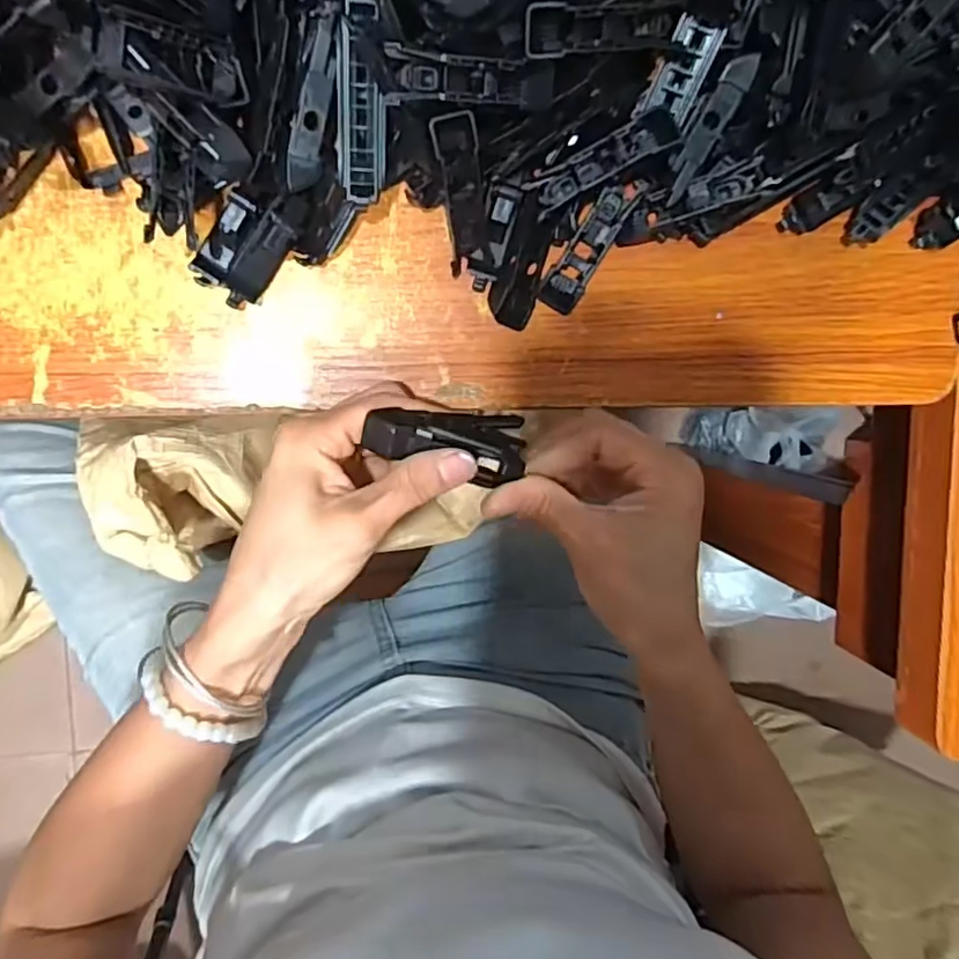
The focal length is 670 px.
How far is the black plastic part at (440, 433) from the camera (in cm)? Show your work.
Edge pixels: (360, 444), (525, 452)
Actual size ≈ 6.8 cm
Apparent size = √((525 − 360)² + (452 − 444)²) = 165 px
Distance = focal length × actual size ÷ apparent size = 670 × 6.8 ÷ 165 = 27.6 cm
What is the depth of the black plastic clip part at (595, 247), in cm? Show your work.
Edge pixels: (633, 180), (554, 311)
Actual size ≈ 7.2 cm
Apparent size = √((633 − 554)² + (311 − 180)²) = 153 px
Distance = focal length × actual size ÷ apparent size = 670 × 7.2 ÷ 153 = 31.5 cm
